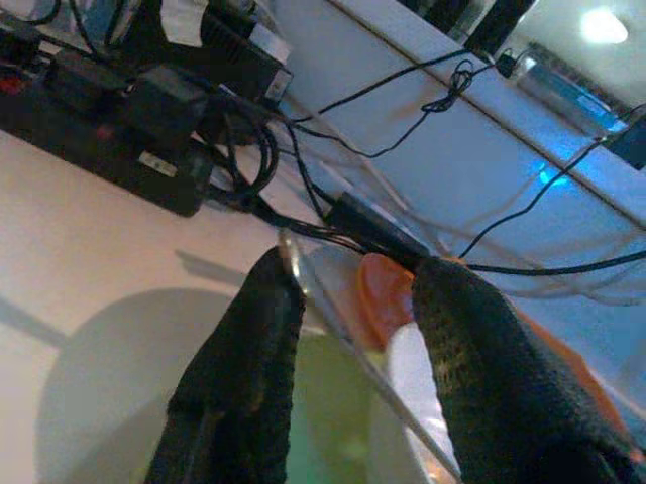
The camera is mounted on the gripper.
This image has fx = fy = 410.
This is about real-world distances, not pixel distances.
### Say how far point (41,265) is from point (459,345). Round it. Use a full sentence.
As the crow flies, point (41,265) to point (459,345) is 7 inches.

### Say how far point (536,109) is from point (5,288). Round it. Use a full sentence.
As the crow flies, point (536,109) to point (5,288) is 19 inches.

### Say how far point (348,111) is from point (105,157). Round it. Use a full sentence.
As the crow flies, point (348,111) to point (105,157) is 12 inches.

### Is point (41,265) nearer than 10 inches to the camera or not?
Yes.

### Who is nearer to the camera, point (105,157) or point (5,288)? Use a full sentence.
Looking at point (105,157) and point (5,288), what sits nearer the lens is point (5,288).

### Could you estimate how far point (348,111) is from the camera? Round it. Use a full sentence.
Point (348,111) lies at roughly 20 inches from the camera.

